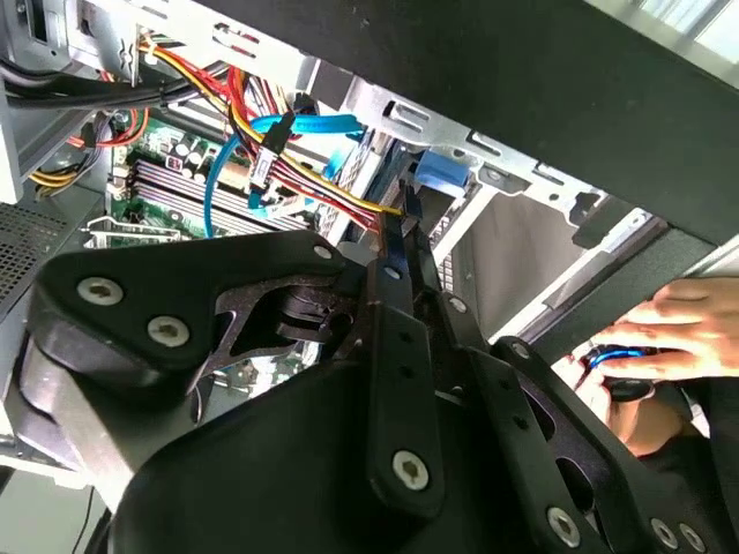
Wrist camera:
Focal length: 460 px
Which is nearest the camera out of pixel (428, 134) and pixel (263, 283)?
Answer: pixel (263, 283)
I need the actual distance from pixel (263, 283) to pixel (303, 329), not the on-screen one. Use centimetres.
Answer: about 2.2cm
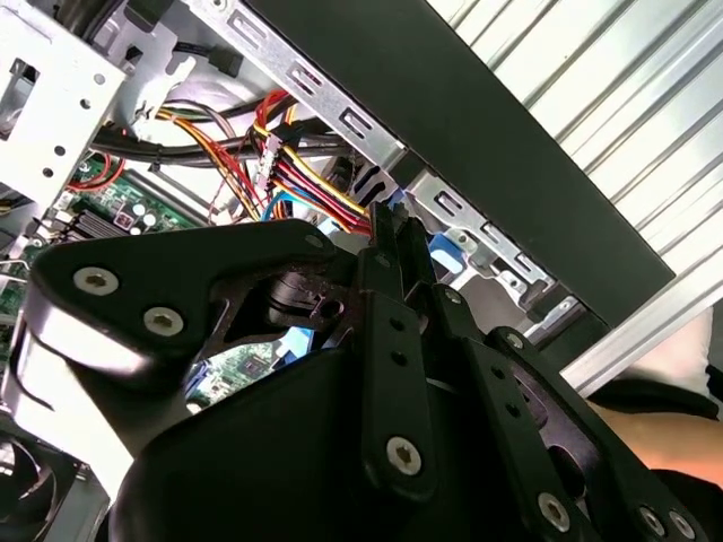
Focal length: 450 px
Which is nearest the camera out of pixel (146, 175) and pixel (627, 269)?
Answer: pixel (627, 269)
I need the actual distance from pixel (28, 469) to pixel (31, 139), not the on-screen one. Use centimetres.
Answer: about 30.4cm
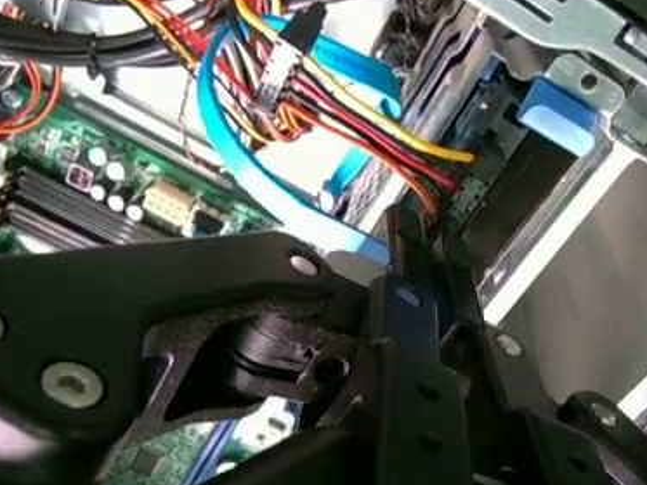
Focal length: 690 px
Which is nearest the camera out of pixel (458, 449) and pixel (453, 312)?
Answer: pixel (458, 449)
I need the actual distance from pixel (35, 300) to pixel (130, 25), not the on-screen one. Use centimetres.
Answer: about 25.0cm
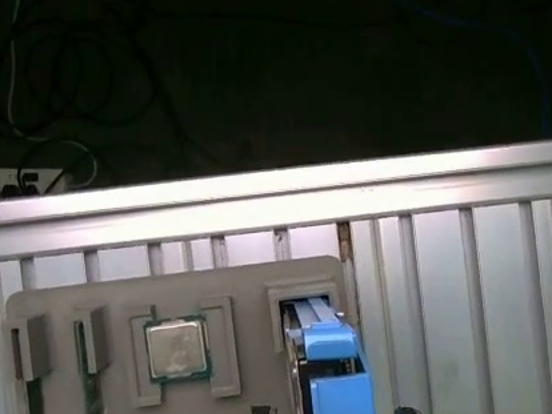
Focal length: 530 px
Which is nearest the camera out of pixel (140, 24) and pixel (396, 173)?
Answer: pixel (396, 173)
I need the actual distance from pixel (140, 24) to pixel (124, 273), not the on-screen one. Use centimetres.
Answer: about 97.6cm
